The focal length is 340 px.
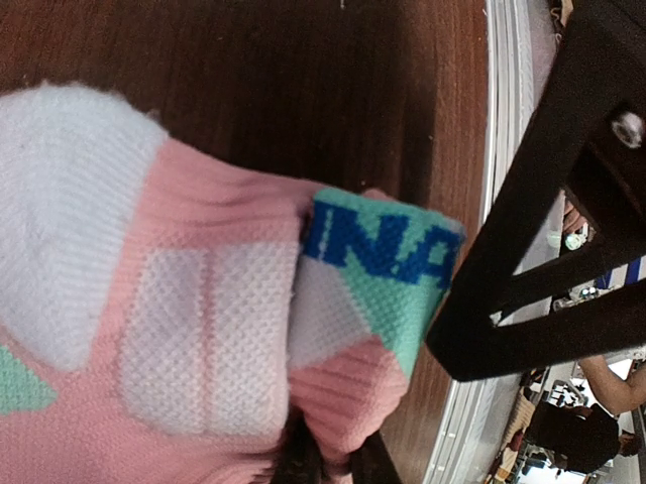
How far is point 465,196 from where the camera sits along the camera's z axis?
165 millimetres

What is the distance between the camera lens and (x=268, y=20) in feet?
0.223

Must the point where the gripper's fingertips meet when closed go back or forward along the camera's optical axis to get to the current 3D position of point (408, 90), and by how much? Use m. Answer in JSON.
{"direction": "forward", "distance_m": 0.021}

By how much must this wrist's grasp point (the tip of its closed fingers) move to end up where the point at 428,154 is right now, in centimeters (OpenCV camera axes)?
(3.8, -9.2, 3.7)

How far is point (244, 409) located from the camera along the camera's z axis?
0.060m

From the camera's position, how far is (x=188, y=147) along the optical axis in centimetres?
6.1

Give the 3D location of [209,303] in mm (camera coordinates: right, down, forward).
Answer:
(-21, 9, 57)

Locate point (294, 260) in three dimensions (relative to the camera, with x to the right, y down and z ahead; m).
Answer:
(-0.007, 0.002, 0.065)

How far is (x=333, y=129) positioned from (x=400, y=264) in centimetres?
4.7

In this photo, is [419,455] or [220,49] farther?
[419,455]

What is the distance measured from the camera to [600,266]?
0.093m

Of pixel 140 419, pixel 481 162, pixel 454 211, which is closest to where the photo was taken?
pixel 140 419

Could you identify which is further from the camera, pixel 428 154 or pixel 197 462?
pixel 428 154

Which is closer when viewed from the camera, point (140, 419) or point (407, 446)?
point (140, 419)

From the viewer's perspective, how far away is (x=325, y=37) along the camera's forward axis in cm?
8.2

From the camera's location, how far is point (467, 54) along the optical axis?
0.507 ft

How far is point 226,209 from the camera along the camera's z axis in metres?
0.062

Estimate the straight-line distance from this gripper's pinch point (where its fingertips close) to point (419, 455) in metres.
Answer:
0.129

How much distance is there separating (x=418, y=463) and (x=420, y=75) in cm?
21.8

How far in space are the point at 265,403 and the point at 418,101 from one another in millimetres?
116

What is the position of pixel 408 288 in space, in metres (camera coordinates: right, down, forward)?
(0.015, 0.007, 0.064)

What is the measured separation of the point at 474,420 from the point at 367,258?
27.3 cm

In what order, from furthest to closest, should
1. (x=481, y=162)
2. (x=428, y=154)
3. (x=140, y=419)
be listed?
(x=481, y=162) > (x=428, y=154) > (x=140, y=419)

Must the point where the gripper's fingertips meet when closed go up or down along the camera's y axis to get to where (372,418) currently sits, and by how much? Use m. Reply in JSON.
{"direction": "up", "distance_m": 0.018}

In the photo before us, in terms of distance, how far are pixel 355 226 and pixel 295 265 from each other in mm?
14

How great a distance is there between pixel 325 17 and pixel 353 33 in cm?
1.3

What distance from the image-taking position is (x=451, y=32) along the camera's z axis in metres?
0.138
